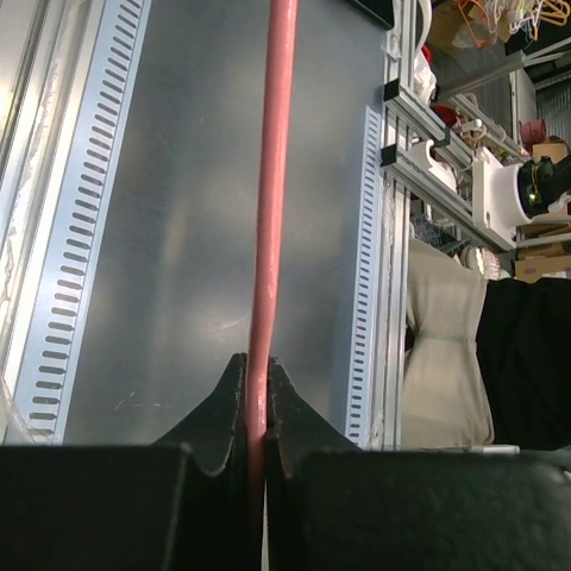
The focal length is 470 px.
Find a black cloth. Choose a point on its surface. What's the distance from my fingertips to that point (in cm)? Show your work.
Where the fingertips would meet: pixel (257, 350), depth ≈ 14.9 cm
Black cloth: pixel (559, 342), depth ≈ 86.1 cm
Ahead = object depth - fingertip depth = 86.1 - 14.9 = 71.2 cm
Right of the fingertips ≈ 55.7 cm
Down from the fingertips ≈ 7.8 cm
Total distance = √(ahead² + right² + down²) = √(71.2² + 55.7² + 7.8²) = 90.7 cm
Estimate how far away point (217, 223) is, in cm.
45.7
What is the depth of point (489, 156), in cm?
85.6
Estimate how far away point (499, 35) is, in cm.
245.0
